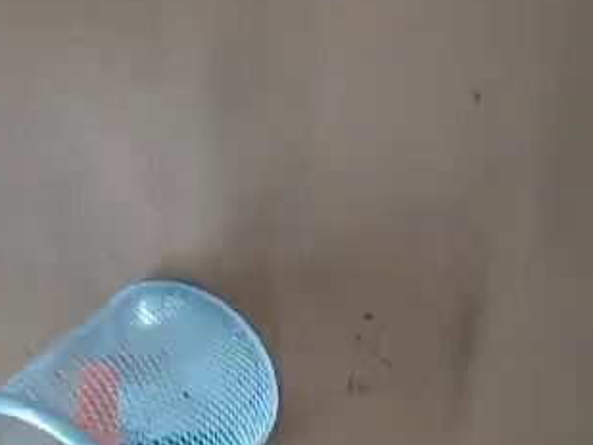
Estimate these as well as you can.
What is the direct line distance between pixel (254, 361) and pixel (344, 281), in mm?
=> 45 mm
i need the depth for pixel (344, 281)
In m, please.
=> 0.258 m
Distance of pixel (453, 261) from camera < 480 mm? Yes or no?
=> yes
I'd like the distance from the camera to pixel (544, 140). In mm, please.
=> 224 mm
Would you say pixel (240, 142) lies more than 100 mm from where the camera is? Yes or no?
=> yes
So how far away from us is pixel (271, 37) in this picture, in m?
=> 0.240 m
